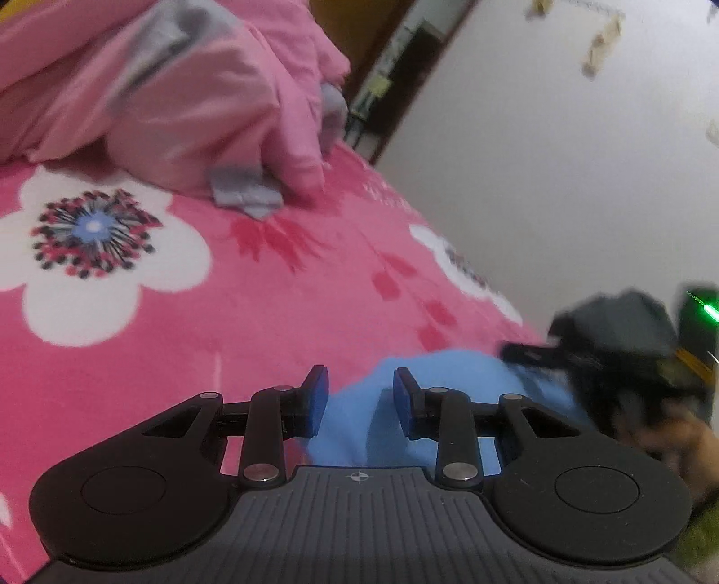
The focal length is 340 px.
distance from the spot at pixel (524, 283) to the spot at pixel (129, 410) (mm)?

1310 mm.

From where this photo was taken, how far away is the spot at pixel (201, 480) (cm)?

5.3 cm.

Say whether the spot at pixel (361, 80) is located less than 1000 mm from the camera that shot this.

No.

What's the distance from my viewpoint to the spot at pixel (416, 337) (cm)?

35.3 cm.

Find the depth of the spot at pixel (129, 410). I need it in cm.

14.9 cm.

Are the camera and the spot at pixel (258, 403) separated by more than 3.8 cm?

Yes.

